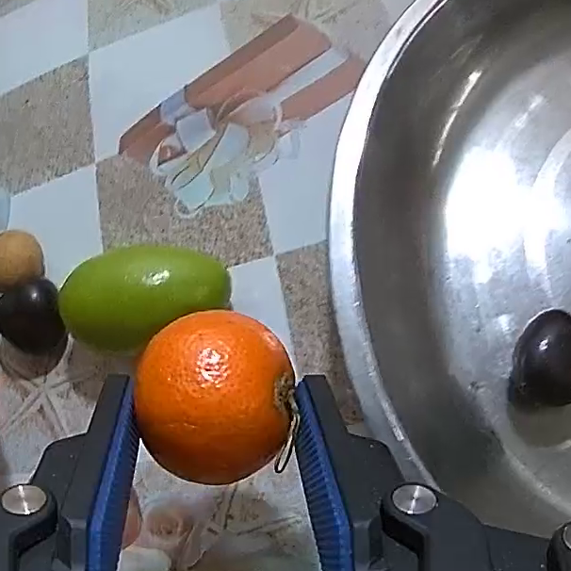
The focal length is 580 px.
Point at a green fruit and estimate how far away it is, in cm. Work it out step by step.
Position in the image: (121, 295)
Opposite edges: (67, 326), (210, 257)
Size in the image = √((210 - 67)² + (326 - 257)²) = 159 px
Real size ≈ 5.3 cm
Distance from the camera = focal length × real size / size in the image = 580 × 5.3 / 159 = 19.3 cm
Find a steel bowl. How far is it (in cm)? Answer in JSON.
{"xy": [472, 219], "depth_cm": 17.4}
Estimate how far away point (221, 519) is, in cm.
17.3
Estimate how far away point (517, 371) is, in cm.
14.1
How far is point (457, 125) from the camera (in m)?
0.182
